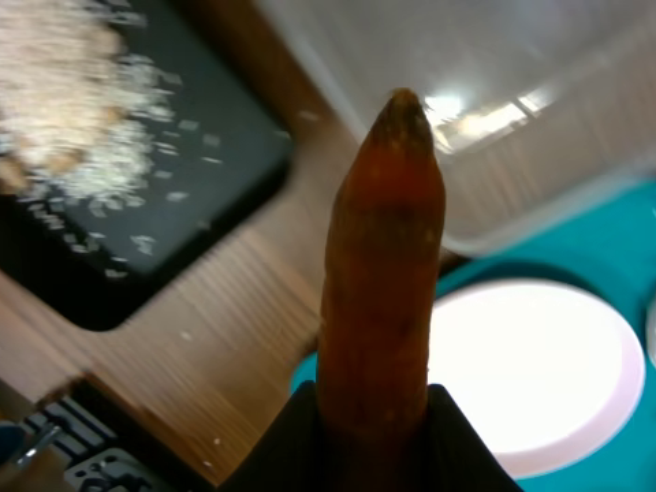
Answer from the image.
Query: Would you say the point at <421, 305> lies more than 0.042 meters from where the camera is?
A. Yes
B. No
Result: A.
